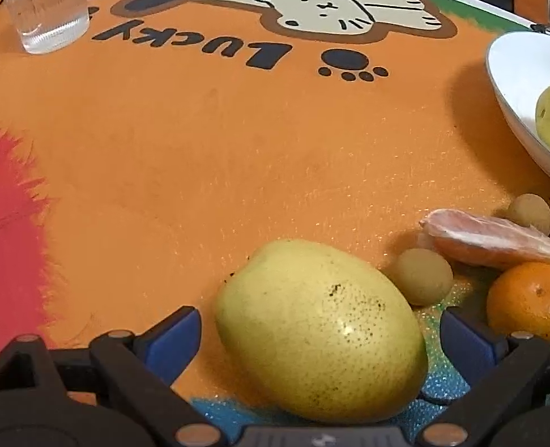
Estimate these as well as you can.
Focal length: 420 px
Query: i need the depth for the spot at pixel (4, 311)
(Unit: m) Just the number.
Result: 0.183
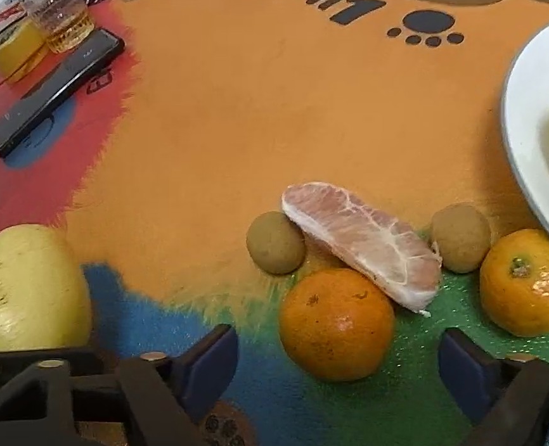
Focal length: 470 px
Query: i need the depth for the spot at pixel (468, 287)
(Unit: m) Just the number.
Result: 0.182
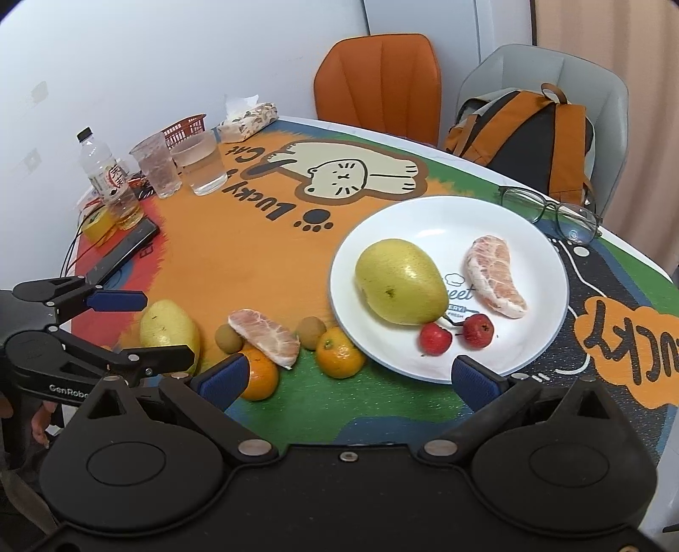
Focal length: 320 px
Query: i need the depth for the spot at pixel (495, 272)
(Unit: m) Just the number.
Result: 0.257
